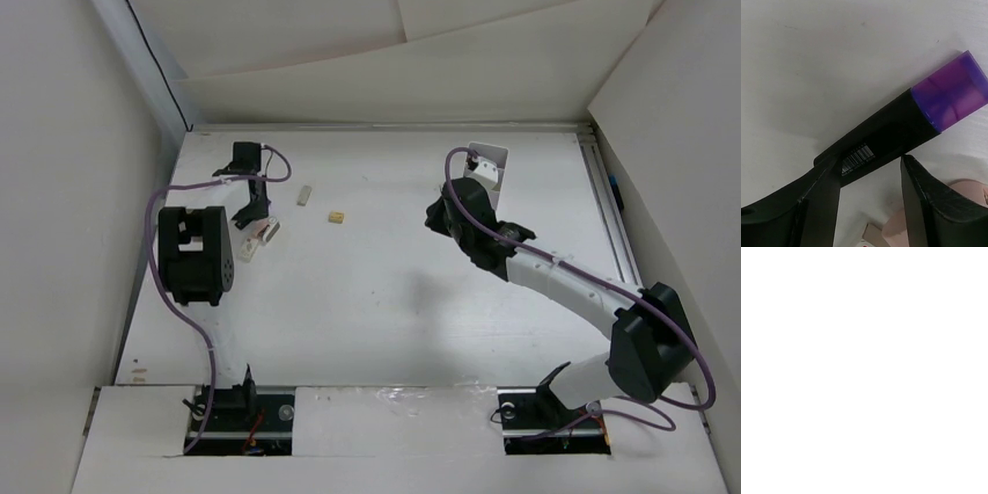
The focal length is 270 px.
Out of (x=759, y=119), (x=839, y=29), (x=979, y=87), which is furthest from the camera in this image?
(x=759, y=119)

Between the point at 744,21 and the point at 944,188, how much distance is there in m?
0.136

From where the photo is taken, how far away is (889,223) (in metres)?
0.165

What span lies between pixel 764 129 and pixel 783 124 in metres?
0.015

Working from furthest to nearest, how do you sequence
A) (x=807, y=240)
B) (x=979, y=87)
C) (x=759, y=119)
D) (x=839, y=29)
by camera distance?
1. (x=759, y=119)
2. (x=839, y=29)
3. (x=979, y=87)
4. (x=807, y=240)

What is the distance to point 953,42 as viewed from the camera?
0.423 ft

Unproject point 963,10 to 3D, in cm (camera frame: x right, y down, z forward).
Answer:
(4.6, -5.2, 12.3)

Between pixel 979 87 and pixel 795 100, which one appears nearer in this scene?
pixel 979 87

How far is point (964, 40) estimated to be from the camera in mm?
127

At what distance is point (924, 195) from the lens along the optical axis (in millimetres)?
86

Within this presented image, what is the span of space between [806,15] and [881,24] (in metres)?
0.040

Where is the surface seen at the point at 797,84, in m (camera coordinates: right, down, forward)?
(-0.037, -0.022, 0.157)

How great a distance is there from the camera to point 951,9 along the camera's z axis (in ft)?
0.409

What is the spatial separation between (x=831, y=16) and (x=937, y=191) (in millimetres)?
101

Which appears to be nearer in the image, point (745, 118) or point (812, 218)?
point (812, 218)

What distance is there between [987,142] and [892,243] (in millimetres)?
77

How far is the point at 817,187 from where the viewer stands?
0.318 feet

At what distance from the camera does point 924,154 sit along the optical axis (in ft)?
0.497

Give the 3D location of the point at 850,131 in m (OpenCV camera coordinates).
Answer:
(-0.007, 0.005, 0.155)

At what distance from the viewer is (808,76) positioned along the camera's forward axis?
0.154 m

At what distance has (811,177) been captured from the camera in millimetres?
106

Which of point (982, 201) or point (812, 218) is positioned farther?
point (982, 201)

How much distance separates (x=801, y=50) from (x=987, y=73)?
0.318ft
